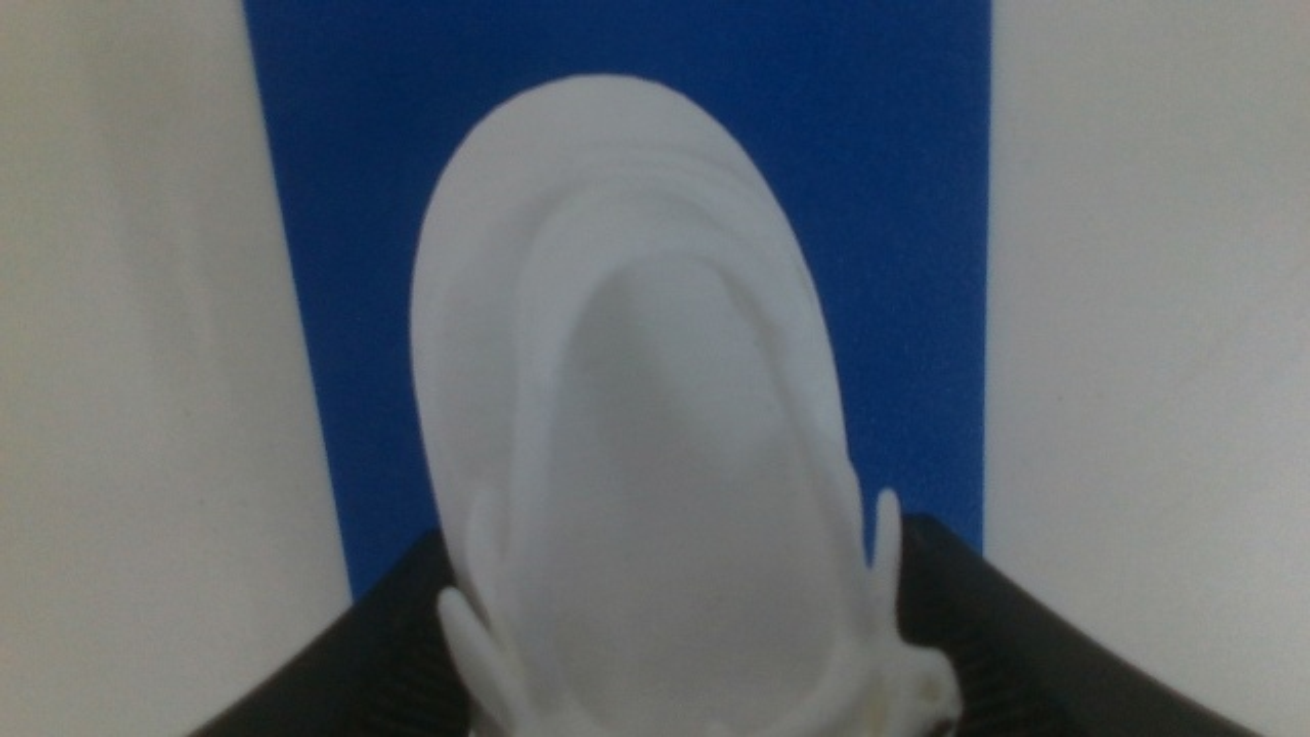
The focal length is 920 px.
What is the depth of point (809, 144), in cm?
13.7
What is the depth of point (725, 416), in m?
0.13
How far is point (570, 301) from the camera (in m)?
0.13
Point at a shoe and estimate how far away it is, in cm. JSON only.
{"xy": [670, 607], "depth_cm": 13.2}
